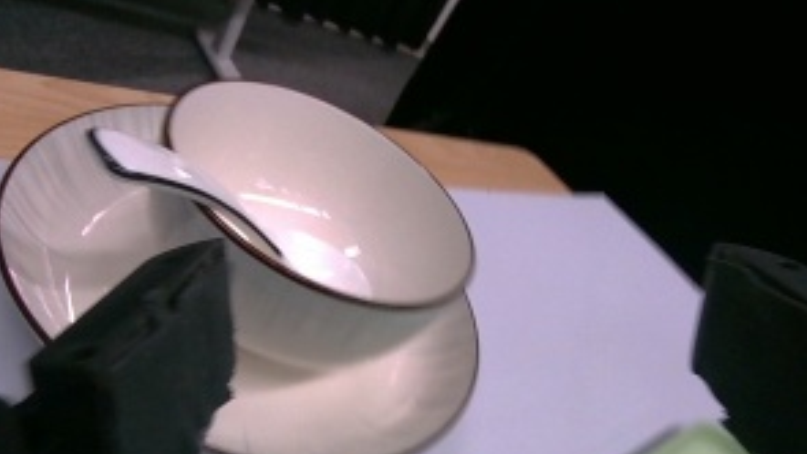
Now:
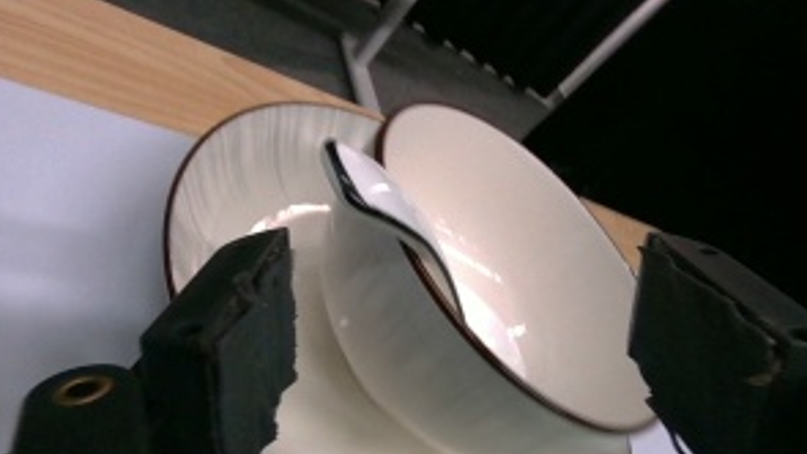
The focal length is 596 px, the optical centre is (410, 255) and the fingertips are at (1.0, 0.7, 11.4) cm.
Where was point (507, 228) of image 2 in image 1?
[324, 172]
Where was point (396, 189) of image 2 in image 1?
[172, 156]
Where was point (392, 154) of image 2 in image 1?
[181, 130]
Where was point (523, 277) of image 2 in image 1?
[349, 208]
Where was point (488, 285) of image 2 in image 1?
[316, 223]
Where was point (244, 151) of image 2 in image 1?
[67, 161]
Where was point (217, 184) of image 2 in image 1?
[45, 194]
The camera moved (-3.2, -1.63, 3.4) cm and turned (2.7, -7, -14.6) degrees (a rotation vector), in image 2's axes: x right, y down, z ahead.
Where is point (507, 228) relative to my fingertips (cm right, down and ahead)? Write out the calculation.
Match in image 1: (324, 172)
Lens distortion: small
Corrected for the turn = (324, 172) rotated by (-2.7, 7, 14.6) degrees = (417, 191)
Disparity in x = 417 - 507 = -90 px
Pixels from centre = 417 - 410 = 7 px
Depth = (focal length × move right - pixels from centre × move ahead) / disparity = (596 × (-3.2) - 7 × 3.4) / (-90) = (-1907.2 - 23.8) / (-90) = -1931 / (-90) = 21.5 cm
Right of the camera = (x - centre x) × depth / focal length = (507 - 410) × 21.5 / 596 = 3.5 cm
Down from the camera = (y - centre y) × depth / focal length = (228 - 255) × 21.5 / 596 = -1.0 cm
Offset = (right, down, depth) - fingertips = (3.5, -1.0, 21.5) - (1.0, 0.7, 11.4) = (2.5, -1.7, 10.1) cm
If I closed now, would that point be between the fingertips? no
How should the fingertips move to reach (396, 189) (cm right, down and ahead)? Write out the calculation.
Match in image 1: (172, 156)
Lens distortion: small
Corrected for the turn = (172, 156) rotated by (-2.7, 7, 14.6) degrees = (281, 142)
Disparity in x = 281 - 396 = -115 px
Pixels from centre = 281 - 410 = -129 px
Depth = (focal length × move right - pixels from centre × move ahead) / disparity = (596 × (-3.2) - (-129) × 3.4) / (-115) = (-1907.2 - (-438.6)) / (-115) = -1468.6 / (-115) = 12.8 cm
Right of the camera = (x - centre x) × depth / focal length = (396 - 410) × 12.8 / 596 = -0.3 cm
Down from the camera = (y - centre y) × depth / focal length = (189 - 255) × 12.8 / 596 = -1.4 cm
Offset = (right, down, depth) - fingertips = (-0.3, -1.4, 12.8) - (1.0, 0.7, 11.4) = (-1.3, -2.1, 1.4) cm
If I closed now, would that point be between the fingertips? no
